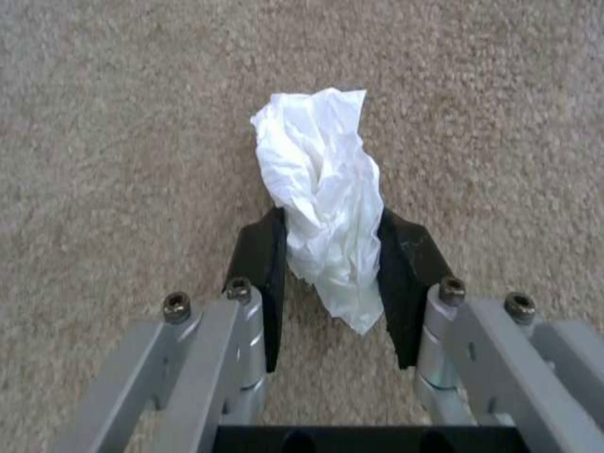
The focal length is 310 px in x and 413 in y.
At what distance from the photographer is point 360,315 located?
4.55 inches

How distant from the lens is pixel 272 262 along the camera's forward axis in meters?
0.090

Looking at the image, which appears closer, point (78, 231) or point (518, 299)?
point (518, 299)

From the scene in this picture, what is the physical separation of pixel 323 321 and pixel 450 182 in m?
0.068

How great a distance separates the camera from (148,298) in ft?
0.411

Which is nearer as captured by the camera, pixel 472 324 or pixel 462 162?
pixel 472 324

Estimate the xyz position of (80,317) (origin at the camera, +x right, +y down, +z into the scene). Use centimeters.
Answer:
(-9.1, 2.8, 12.4)

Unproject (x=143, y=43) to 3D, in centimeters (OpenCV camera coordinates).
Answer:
(-7.2, -6.2, 13.6)

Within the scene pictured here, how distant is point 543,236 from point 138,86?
179 mm

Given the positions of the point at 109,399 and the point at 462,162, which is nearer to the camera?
the point at 109,399

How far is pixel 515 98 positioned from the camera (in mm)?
130

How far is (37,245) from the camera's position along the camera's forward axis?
127 millimetres

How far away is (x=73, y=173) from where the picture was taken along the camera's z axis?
0.130 meters

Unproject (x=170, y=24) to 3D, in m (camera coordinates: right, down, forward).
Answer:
(-0.060, -0.069, 0.137)

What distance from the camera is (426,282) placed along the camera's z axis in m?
0.082

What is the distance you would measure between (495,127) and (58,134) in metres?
0.189

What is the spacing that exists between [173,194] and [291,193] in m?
0.053

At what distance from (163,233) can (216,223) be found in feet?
0.074

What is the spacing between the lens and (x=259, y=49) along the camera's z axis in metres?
0.135

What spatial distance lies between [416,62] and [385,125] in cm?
2.6

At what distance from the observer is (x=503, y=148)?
12.8 centimetres
